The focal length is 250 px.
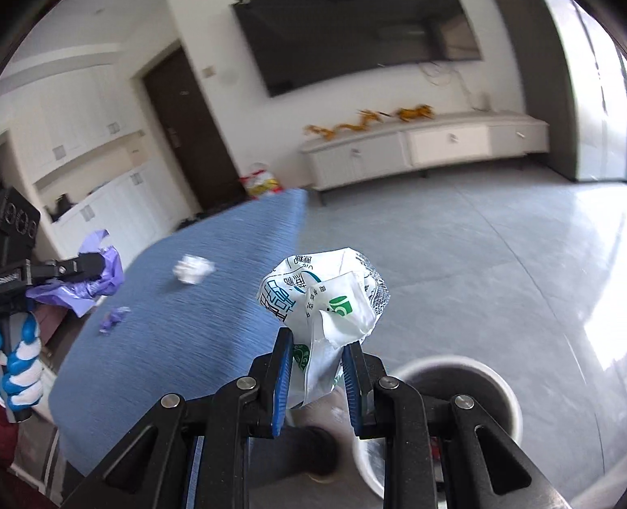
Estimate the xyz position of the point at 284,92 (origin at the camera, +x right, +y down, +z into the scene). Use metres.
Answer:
(-0.198, -1.105, 1.436)

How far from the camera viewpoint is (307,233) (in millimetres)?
1417

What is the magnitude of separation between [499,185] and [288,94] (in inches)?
58.87

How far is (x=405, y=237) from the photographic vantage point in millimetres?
1083

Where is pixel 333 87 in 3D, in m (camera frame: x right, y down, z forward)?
(0.127, -1.133, 1.422)

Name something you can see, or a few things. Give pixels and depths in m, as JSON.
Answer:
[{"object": "round white trash bin", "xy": [498, 384], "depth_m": 0.254}, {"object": "white TV cabinet", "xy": [424, 149], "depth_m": 1.347}, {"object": "small purple scrap", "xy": [115, 317], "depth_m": 0.361}]

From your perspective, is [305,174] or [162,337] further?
[305,174]

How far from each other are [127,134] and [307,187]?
2.056 m

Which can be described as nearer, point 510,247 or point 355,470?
point 355,470

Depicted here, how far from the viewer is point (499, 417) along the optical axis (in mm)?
233

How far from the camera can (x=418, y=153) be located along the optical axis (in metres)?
1.372

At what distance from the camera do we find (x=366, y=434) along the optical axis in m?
0.058

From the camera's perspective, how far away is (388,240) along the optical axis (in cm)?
110.4

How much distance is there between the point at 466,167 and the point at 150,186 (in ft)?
9.681

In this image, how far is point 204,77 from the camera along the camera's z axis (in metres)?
1.443

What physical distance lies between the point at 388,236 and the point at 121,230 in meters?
2.214

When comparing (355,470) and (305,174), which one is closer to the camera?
(355,470)

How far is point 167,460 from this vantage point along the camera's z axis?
3.7 centimetres
